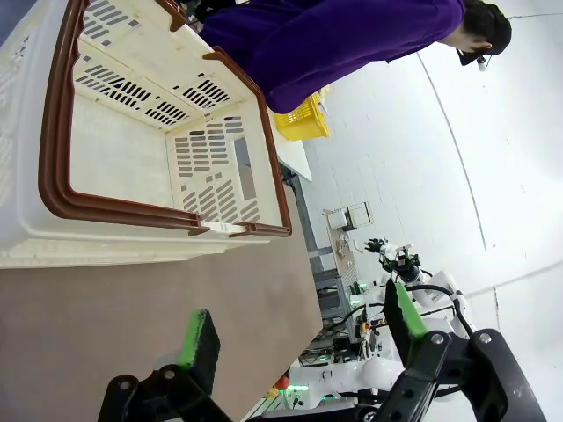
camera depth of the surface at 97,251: 1 ft.
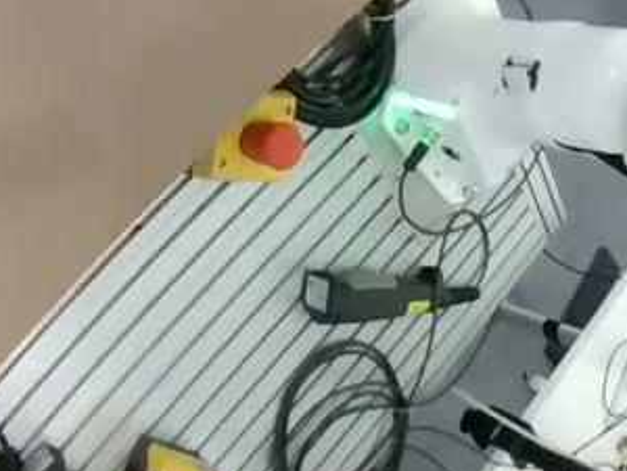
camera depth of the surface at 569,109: 2 ft.
